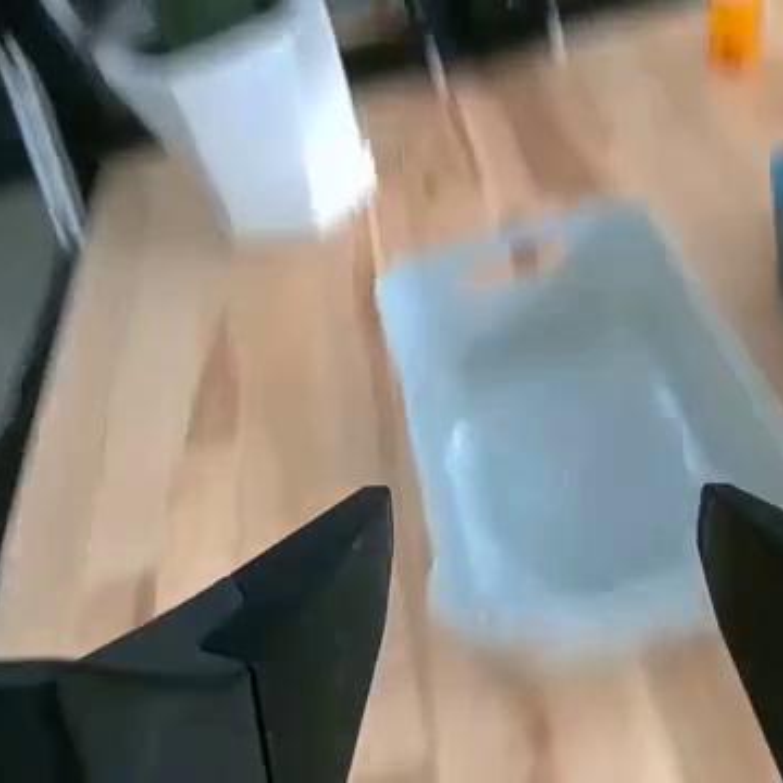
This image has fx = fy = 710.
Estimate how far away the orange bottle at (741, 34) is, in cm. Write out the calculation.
Physical size: about 3.9 cm
Edges: (707, 34), (762, 34)
Apparent size = 762 - 707 = 55 px
Distance = focal length * physical size / apparent size = 710 * 3.9 / 55 = 50.3 cm
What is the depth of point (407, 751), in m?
0.287
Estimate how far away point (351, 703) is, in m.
0.084
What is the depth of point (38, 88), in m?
0.544
